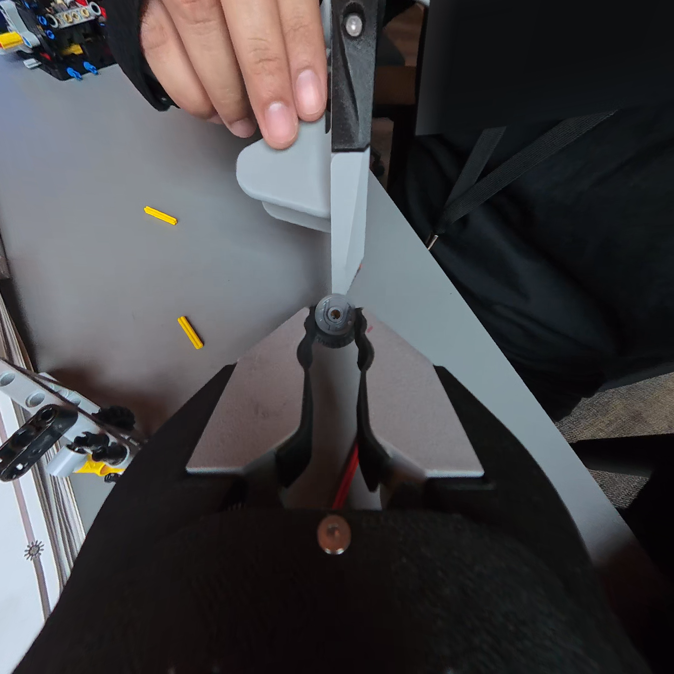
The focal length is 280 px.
Say whether pixel (284,36) is located less than 6 cm from the camera that shot this.
no

Which is closer: pixel (298,19), pixel (646,306)?
Between pixel (298,19) and pixel (646,306), the lens is nearest to pixel (298,19).

Next, the distance between pixel (272,58) and pixel (244,304). (Unit: cm)
A string stretched from pixel (272,58) to pixel (244,304) would measure 12.0 cm.

Can you estimate how far pixel (298,19) is from pixel (637,427)? (Unit: cm)
The estimated distance from pixel (298,19) to pixel (637,427) is 152.5 cm.

Distance between pixel (284,36) and pixel (211,462) please
(Unit: cm)
Between pixel (284,36) and pixel (211,462), the distance is 15.4 cm.

How much farther from the viewer is pixel (244,304) than pixel (272,58)? (Unit: cm)
Relative to pixel (272,58), pixel (244,304) is further back by 7.5 cm.

Estimate the distance between the camera and pixel (637,427). (Unit: cm)
Pixel (637,427) is at a depth of 103.9 cm.

